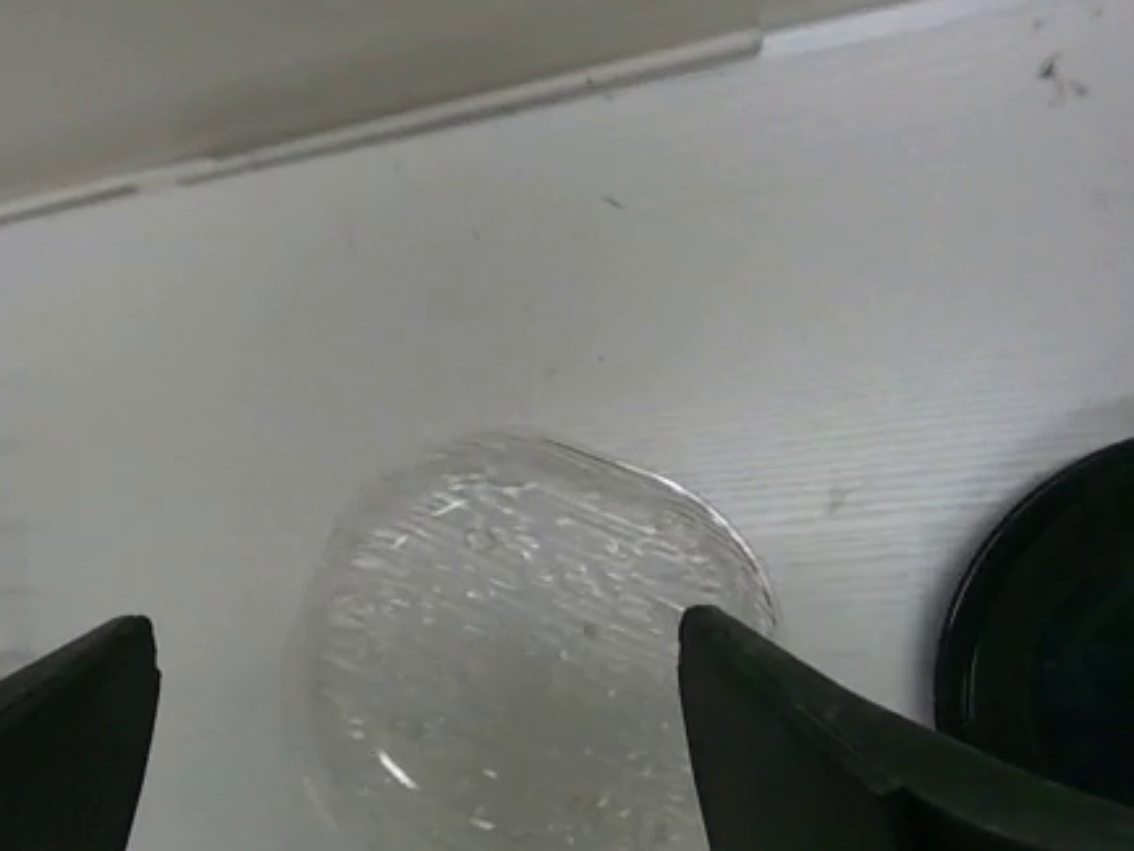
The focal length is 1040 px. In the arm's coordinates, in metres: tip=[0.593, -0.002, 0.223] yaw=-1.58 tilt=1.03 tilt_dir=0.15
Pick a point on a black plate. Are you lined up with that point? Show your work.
Black plate: pixel (1130, 624)
Going straight down, the gripper lands at: (583, 639)
Offset right in the picture ≈ 0.150 m
Offset up in the picture ≈ 0.002 m
Picture right, in the arm's axes = (cos(yaw), sin(yaw)) = (cos(-1.58), sin(-1.58)) = (-0.009, -1.000)
Picture up, in the arm's axes = (-sin(yaw), cos(yaw)) = (1.000, -0.009)
Move = offset right · picture right + offset up · picture up = 0.150 · (-0.009, -1.000) + 0.002 · (1.000, -0.009) = (0.001, -0.150) m
Goal = tip + move = (0.593, -0.002) + (0.001, -0.150) = (0.594, -0.152) m
Distance to move = √(0.001² + (-0.150)²) = 0.150 m
Lined up (within 0.02 m)? 0.150 ≥ 0.02, so no
